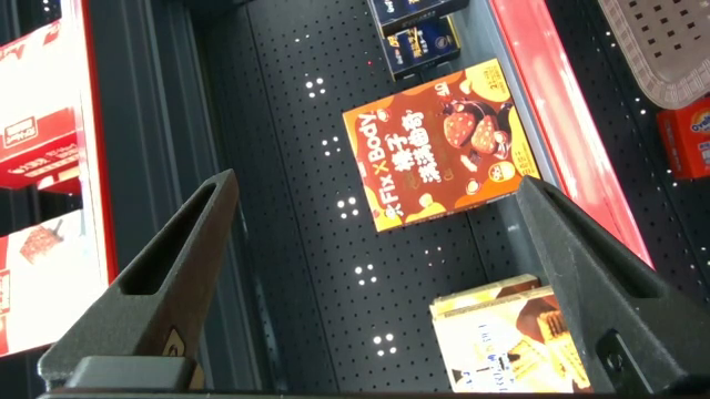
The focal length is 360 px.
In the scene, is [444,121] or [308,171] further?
[308,171]

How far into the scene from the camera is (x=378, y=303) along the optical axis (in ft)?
1.93

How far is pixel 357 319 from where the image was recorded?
23.34 inches

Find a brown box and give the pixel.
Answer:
(445, 155)

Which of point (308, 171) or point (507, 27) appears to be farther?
point (308, 171)

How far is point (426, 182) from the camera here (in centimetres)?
37.2

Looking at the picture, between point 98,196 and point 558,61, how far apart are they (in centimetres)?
47.7

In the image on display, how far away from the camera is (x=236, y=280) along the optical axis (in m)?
0.62

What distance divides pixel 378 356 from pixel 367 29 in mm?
555

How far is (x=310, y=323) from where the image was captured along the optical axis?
609 millimetres

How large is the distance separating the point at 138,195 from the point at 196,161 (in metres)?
0.14

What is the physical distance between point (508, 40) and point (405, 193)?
0.17 metres

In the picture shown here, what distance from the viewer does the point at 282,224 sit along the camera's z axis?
63.6 cm

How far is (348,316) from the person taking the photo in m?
0.60

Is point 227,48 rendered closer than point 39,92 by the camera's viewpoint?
No

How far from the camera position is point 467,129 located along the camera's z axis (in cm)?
36.8

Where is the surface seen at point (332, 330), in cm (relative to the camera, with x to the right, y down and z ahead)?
(-3.5, 22.0, 60.1)

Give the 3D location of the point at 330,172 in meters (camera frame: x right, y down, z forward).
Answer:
(-0.041, -0.047, 0.626)
